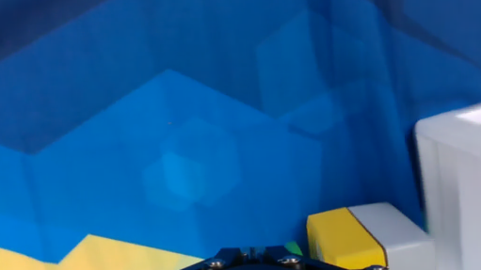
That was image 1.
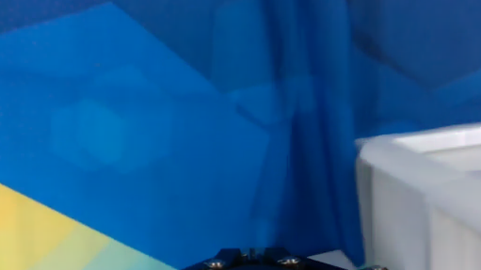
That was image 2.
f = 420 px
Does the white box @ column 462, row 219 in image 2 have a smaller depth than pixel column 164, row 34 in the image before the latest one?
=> yes
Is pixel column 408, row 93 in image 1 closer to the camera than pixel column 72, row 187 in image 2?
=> no
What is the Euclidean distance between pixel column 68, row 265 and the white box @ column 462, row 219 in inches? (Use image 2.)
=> 9.5in
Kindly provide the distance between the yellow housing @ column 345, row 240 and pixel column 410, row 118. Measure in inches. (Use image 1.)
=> 4.4in
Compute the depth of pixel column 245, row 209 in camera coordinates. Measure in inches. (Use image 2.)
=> 11.6in
